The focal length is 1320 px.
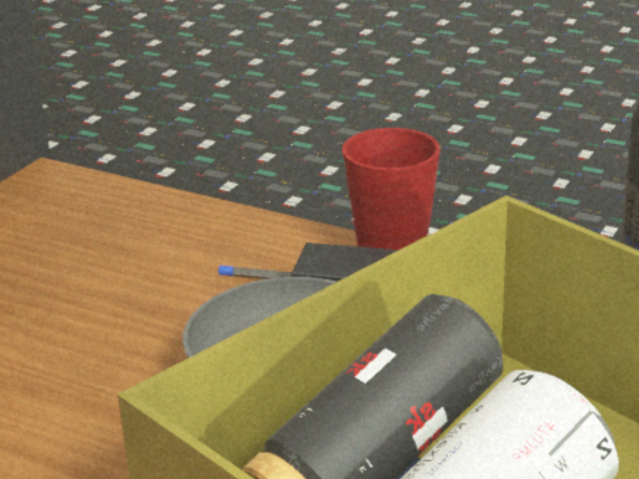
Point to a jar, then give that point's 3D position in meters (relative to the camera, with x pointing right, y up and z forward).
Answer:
(381,412), at (0.031, -0.088, 0.667)

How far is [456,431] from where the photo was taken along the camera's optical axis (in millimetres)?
643

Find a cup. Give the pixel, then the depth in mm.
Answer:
[391, 191], 946 mm

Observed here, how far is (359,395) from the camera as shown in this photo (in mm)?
671

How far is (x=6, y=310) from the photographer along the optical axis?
38.13 inches

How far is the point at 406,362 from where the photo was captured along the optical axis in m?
0.68

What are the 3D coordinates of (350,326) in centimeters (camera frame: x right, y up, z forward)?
(1.8, -5.1, 76.8)

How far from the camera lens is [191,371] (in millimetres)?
690

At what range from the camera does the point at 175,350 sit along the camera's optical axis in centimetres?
91.5

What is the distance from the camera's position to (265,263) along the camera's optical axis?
101.4 centimetres

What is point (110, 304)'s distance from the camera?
970 mm
